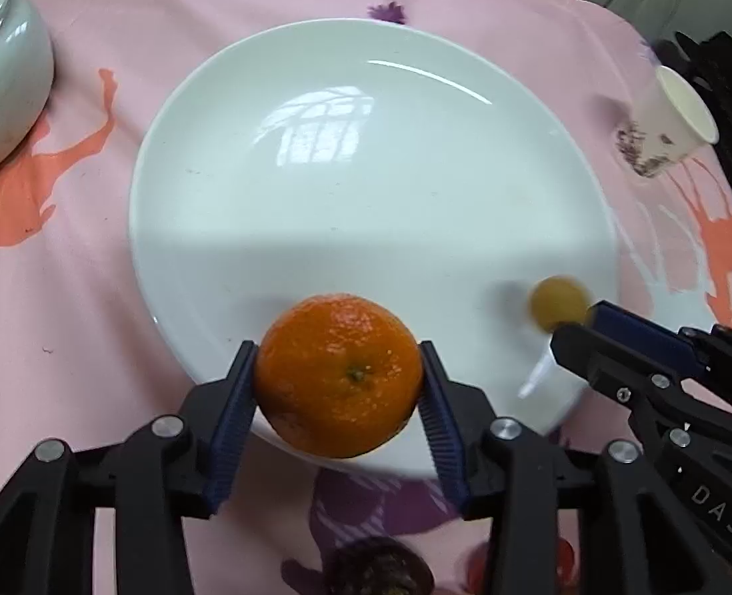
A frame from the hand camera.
A straight line from point (x=341, y=480) to the paper cup located at (x=669, y=123) would be 31.3 cm long.
Of the small round yellow-brown fruit located at (x=559, y=303) and the paper cup located at (x=669, y=123), the one nearer the lens is the small round yellow-brown fruit.
Between point (x=53, y=317) and the white plate located at (x=369, y=196), the lens is nearest to point (x=53, y=317).
By my estimate, point (x=82, y=15) is 18.8 cm from the camera.
The distance of point (x=53, y=317) from the white plate located at (x=369, y=196) is about 16.9 cm.
The photo places point (x=341, y=480) at a depth of 16.6 cm.
